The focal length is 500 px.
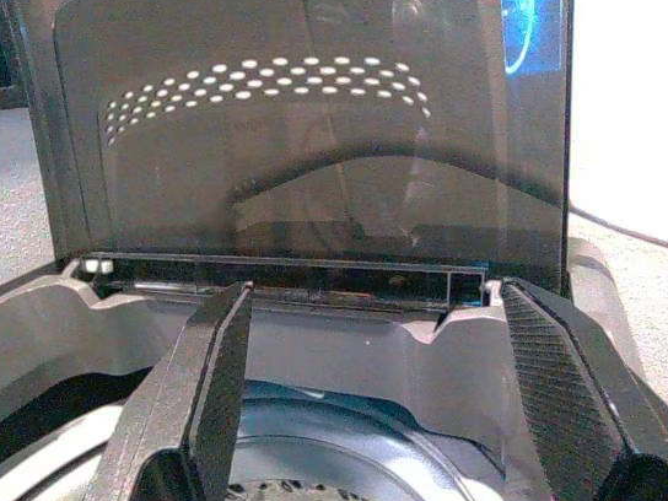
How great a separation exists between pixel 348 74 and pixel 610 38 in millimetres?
234

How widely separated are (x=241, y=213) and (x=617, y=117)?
1.027 feet

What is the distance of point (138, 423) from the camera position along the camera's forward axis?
0.236 feet

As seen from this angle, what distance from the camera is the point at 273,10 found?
0.31m

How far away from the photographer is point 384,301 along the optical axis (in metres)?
0.32

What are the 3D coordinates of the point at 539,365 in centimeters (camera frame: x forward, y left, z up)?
(9.6, -3.9, -2.2)

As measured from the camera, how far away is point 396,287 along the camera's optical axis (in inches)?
12.71

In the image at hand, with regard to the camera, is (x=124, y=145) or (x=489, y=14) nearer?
(x=489, y=14)

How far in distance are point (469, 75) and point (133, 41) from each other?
246 mm

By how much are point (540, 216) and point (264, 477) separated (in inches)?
13.00

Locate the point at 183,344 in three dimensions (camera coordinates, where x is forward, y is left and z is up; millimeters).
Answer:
(85, 26, -16)

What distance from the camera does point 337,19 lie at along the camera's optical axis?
0.29m

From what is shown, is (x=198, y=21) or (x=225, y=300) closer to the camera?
(x=225, y=300)

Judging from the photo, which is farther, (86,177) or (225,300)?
(86,177)

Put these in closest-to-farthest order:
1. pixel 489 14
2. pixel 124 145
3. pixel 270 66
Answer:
pixel 489 14
pixel 270 66
pixel 124 145

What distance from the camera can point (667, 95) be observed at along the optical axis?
38.8cm

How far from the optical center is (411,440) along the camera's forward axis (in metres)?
0.36

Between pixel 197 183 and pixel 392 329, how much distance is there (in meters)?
0.19

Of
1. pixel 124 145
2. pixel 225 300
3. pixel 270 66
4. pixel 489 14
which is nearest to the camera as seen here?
pixel 225 300

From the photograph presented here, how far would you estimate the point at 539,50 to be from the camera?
9.97 inches

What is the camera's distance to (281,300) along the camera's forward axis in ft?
1.12

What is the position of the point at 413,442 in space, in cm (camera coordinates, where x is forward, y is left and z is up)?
(36.4, -5.7, -13.8)

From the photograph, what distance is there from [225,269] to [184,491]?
0.31 m
